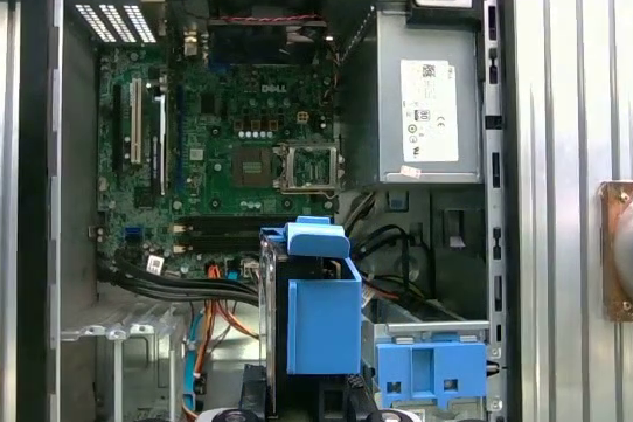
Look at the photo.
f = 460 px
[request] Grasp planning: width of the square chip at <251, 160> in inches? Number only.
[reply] 1.5
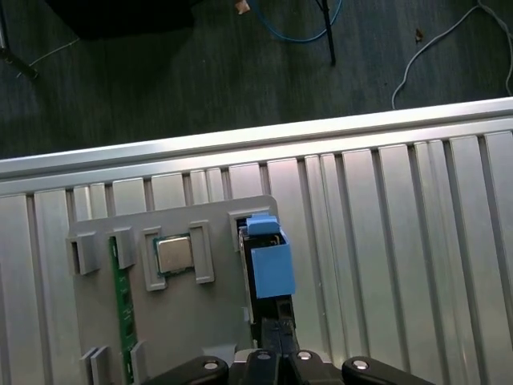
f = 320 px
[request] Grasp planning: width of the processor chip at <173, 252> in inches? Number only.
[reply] 1.3
